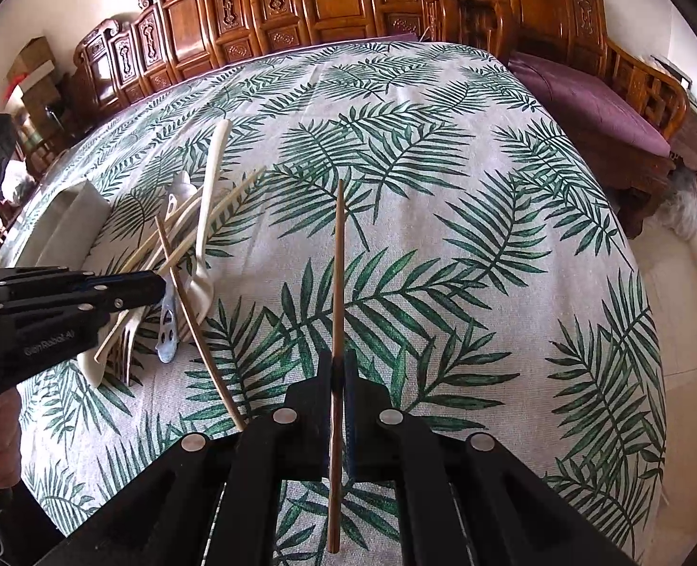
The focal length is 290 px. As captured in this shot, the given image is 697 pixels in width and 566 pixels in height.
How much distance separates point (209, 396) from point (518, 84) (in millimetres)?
508

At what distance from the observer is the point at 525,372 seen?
0.127 m

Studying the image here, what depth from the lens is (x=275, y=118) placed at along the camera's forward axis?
0.292m

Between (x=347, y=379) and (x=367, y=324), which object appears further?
(x=367, y=324)

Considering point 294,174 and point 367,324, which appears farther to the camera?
point 294,174

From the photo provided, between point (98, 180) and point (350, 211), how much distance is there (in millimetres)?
445

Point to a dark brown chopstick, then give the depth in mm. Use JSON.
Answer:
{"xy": [337, 269], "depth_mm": 162}

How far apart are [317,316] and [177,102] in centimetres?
57.9

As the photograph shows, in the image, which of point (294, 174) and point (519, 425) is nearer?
point (519, 425)

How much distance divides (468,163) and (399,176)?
0.062 meters

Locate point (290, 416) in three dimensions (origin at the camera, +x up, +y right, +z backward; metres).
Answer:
(-0.040, -0.017, -0.079)

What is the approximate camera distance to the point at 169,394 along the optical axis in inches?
5.68

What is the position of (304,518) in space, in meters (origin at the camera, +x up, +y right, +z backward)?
(-0.111, -0.020, -0.104)

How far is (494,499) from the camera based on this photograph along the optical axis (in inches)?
1.90

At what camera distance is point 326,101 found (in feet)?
0.984

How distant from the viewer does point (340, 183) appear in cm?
20.6

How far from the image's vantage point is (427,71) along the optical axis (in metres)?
0.331

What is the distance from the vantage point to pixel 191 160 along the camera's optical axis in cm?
27.8
